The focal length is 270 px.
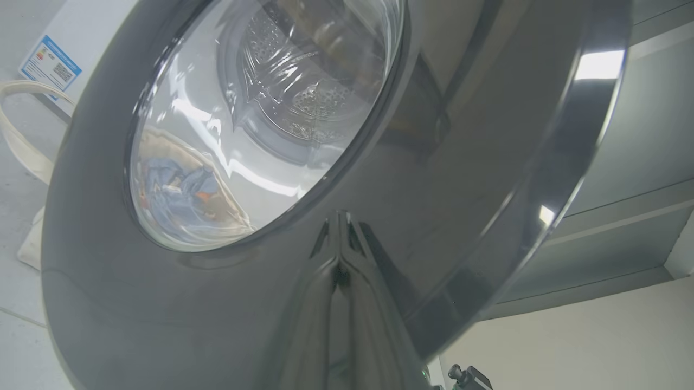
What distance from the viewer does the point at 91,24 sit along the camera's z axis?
0.38 m
